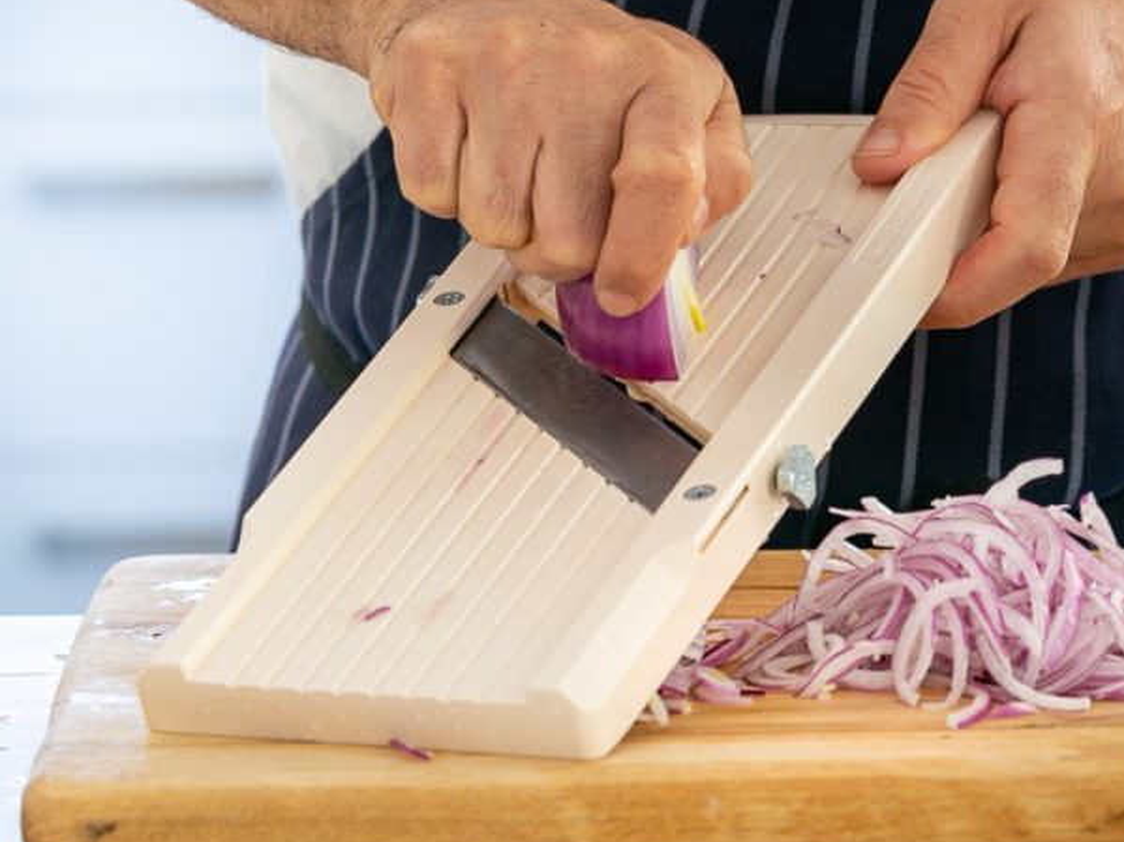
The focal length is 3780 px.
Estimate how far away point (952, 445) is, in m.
1.173
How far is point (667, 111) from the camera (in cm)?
97.0
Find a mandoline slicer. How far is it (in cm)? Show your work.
Location: (565, 477)
Endpoints: (167, 730), (997, 130)
Size in pixels = √((997 − 167)² + (730 − 130)²) = 1024 px
Real size ≈ 27.0 cm
Distance from the camera = focal length × real size / size in pixels = 3780 × 27.0 / 1024 = 99.7 cm
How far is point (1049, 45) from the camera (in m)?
1.050
